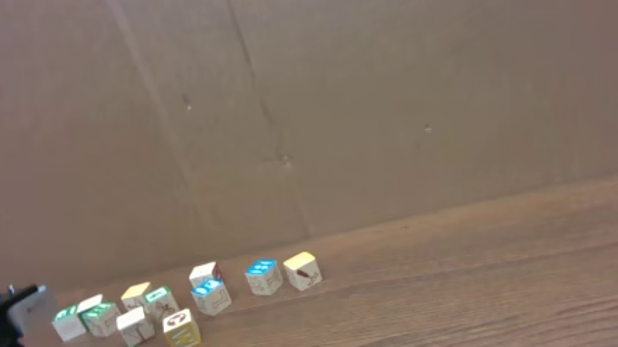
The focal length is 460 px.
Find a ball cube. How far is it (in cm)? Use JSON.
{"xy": [262, 273], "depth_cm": 52.7}
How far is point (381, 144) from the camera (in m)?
0.590
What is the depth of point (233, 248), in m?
0.684
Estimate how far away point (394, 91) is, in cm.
56.1
